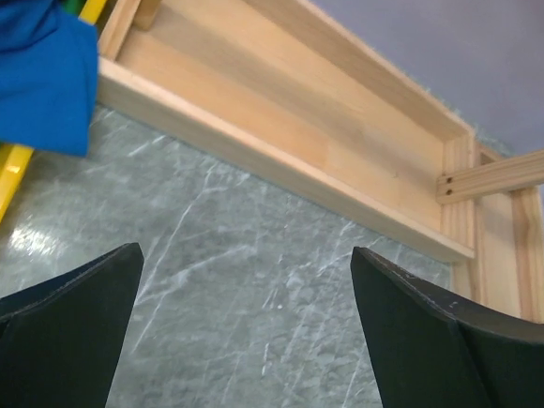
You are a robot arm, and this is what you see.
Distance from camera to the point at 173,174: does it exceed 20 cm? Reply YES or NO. YES
